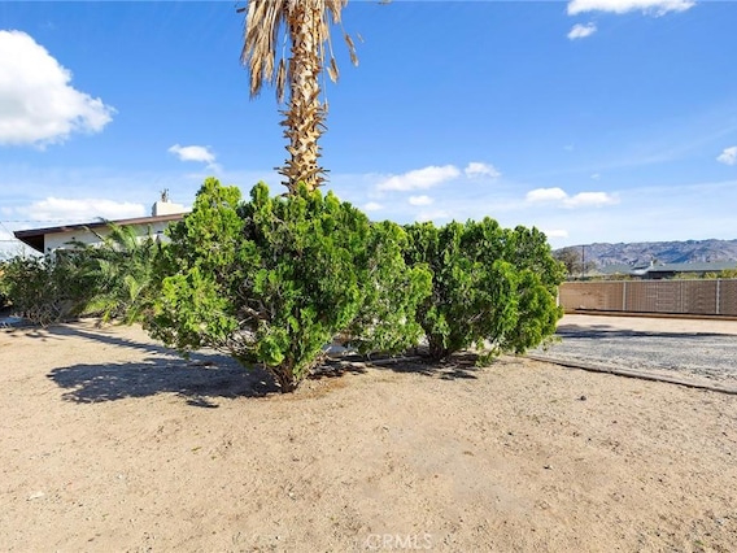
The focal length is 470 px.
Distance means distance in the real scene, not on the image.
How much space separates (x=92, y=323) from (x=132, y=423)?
33.3 feet

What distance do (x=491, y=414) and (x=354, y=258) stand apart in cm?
219

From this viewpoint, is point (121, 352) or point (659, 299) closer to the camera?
point (121, 352)

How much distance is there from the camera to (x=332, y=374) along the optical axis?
6649 millimetres

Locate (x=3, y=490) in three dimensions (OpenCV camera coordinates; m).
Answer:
(-2.72, 1.59, 3.43)

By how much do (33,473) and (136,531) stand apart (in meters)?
1.53

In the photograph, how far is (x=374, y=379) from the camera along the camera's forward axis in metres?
6.34

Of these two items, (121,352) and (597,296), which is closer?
(121,352)

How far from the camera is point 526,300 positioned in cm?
638

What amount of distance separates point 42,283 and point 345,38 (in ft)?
34.0

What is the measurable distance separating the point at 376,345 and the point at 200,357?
4295 mm

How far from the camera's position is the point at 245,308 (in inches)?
205

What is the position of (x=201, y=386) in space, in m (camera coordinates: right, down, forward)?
(-2.24, 1.47, 6.21)

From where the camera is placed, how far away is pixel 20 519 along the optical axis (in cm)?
300

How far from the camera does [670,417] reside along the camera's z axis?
467 cm

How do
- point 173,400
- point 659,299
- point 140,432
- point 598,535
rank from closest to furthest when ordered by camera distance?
point 598,535 → point 140,432 → point 173,400 → point 659,299

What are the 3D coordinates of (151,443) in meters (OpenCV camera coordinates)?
(-1.97, 1.51, 4.19)

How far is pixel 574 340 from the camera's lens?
36.0 feet

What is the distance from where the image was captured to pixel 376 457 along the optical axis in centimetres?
376

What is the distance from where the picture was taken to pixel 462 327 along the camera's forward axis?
21.7ft

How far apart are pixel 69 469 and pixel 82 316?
1246 cm

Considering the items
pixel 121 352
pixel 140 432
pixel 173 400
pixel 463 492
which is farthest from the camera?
pixel 121 352

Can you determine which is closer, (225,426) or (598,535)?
(598,535)
